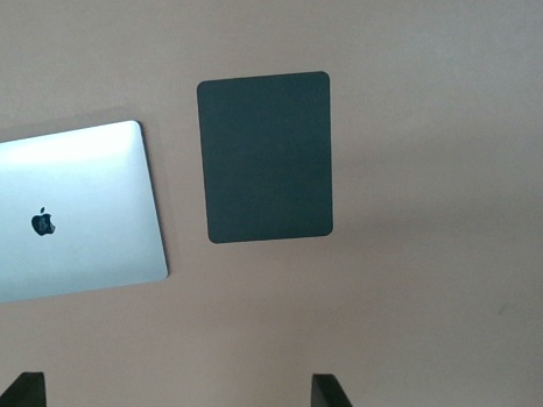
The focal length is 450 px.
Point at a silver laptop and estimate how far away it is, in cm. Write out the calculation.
Pixel: (37, 216)
Edge pixels: (26, 138), (53, 294)
Size in the image = √((53 − 26)² + (294 − 138)²) = 158 px
Real size ≈ 21.2 cm
Distance = focal length × real size / size in the image = 450 × 21.2 / 158 = 60.4 cm
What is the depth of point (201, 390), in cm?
65.8
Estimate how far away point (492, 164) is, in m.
0.57
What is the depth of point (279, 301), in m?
0.62
